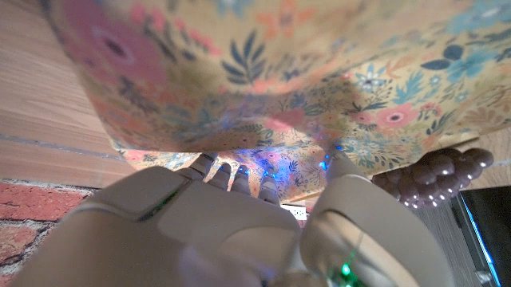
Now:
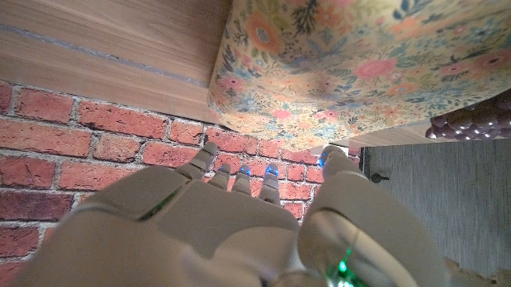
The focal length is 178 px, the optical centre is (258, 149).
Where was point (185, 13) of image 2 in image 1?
[75, 93]
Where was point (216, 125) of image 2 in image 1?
hidden
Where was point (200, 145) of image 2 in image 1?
hidden
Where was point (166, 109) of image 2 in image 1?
[88, 183]
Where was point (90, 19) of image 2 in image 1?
out of view
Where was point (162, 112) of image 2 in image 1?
[83, 186]
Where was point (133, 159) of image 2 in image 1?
[20, 257]
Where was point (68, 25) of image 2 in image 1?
out of view
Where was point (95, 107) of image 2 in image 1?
out of view
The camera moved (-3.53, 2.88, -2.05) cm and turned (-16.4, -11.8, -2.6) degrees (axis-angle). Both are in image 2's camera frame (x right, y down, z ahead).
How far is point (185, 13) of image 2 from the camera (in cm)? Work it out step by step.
Match in image 1: (75, 93)
Lens distortion: small, but non-square pixels can throw off triangulation
Depth ≈ 14.8 cm
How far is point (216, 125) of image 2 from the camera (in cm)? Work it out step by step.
Match in image 1: hidden, so can't triangulate
Depth ≈ 56.0 cm
